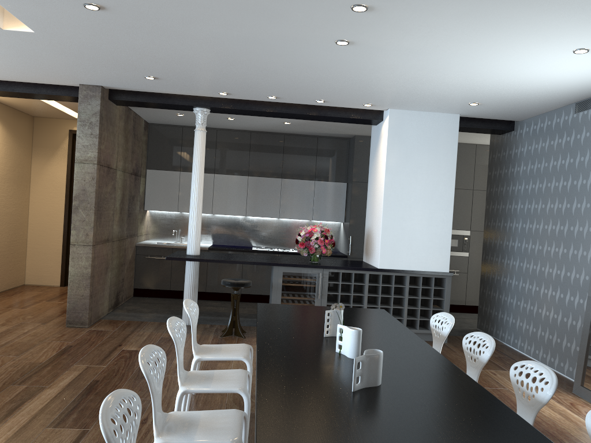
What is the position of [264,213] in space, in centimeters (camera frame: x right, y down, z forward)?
(-55, -14, 915)

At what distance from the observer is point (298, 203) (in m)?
9.19

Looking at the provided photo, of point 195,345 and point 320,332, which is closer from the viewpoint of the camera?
point 320,332

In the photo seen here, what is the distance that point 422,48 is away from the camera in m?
4.20

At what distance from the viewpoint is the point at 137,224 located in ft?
28.3

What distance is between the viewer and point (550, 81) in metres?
4.90

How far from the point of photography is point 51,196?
9.11 meters

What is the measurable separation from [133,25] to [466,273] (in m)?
7.02

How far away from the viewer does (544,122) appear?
625 centimetres

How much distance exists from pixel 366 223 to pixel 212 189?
303 cm

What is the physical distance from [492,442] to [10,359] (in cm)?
460

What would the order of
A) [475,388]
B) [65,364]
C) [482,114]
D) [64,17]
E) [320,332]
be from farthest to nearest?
1. [482,114]
2. [65,364]
3. [64,17]
4. [320,332]
5. [475,388]

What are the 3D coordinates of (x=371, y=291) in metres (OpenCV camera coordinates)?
(1.03, 0.95, 6.95)

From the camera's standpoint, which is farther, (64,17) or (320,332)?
(64,17)

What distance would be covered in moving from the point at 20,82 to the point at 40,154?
284cm

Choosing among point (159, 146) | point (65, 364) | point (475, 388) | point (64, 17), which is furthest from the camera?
point (159, 146)

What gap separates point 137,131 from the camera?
8.22 metres

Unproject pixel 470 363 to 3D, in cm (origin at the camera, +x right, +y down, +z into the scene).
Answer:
(121, 99, 355)

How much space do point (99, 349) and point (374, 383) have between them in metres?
3.82

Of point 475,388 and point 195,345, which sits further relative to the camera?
point 195,345

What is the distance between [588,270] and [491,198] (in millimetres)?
2451

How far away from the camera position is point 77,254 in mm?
6312

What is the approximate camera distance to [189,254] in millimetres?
6830
